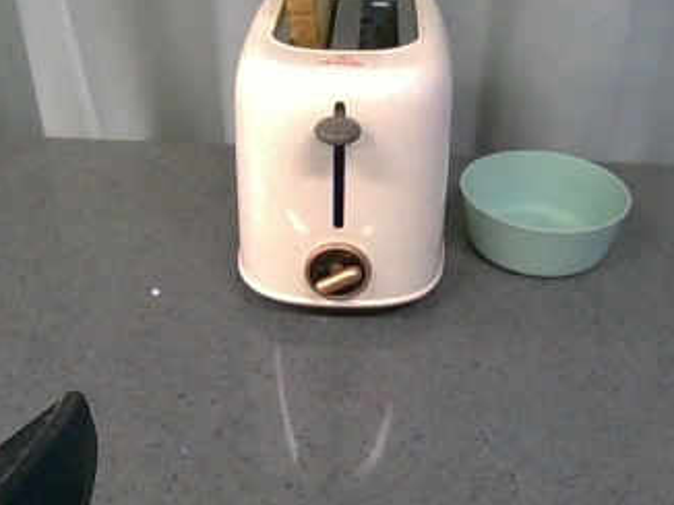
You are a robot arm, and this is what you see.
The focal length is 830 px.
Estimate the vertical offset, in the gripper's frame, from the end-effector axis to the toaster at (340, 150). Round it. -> down: 11 centimetres
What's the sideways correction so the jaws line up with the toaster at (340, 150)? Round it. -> 1 centimetre left
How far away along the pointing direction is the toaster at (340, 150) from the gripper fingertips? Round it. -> ~34 centimetres
